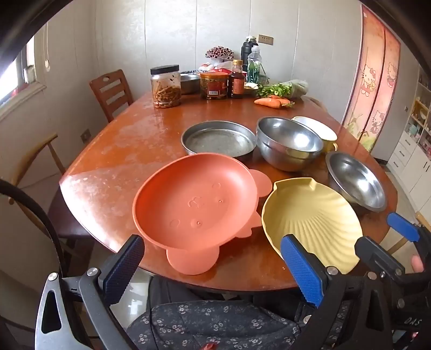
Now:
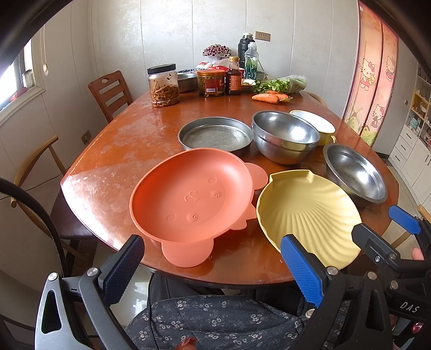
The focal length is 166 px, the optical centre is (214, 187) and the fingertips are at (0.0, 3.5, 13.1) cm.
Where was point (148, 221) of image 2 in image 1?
[151, 226]
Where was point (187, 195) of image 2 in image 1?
[191, 201]
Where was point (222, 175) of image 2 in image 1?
[226, 181]
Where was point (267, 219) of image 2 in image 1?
[271, 227]
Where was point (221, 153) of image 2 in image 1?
[225, 158]
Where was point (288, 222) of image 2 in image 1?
[291, 230]
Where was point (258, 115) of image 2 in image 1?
[263, 120]
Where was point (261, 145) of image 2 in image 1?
[265, 151]
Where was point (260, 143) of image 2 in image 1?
[264, 149]
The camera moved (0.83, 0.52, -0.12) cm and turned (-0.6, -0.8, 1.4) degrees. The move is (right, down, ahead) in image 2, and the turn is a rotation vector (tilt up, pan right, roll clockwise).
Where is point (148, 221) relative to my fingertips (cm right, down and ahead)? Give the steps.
Match in image 1: (151, 226)
Lens distortion: small
Corrected for the turn = (151, 226) rotated by (0.6, 0.8, -1.4) degrees = (155, 225)
Parallax in x = 155 − 148 = 7 px, too small to triangulate
Depth ≈ 17.1 cm
Right of the camera ≈ -7.3 cm
Down from the camera ≈ 3.7 cm
From the fingertips = (right, down, depth) − fingertips = (-7.3, 3.7, 17.1) − (0.0, 3.5, 13.1) = (-7.3, 0.2, 4.0) cm
Would closing now pinch that exact spot? no
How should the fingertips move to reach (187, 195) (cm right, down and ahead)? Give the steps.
Match in image 1: (191, 201)
Lens distortion: small
Corrected for the turn = (191, 201) rotated by (0.6, 0.8, -1.4) degrees = (194, 200)
Parallax in x = 194 − 187 = 7 px, too small to triangulate
Depth ≈ 21.1 cm
Right of the camera = (x − centre x) × depth ÷ focal length = (187 − 214) × 21.1 ÷ 166 = -3.4 cm
Down from the camera = (y − centre y) × depth ÷ focal length = (195 − 187) × 21.1 ÷ 166 = 1.0 cm
From the fingertips = (right, down, depth) − fingertips = (-3.4, 1.0, 21.1) − (0.0, 3.5, 13.1) = (-3.4, -2.5, 8.0) cm
Would closing now pinch that exact spot? no
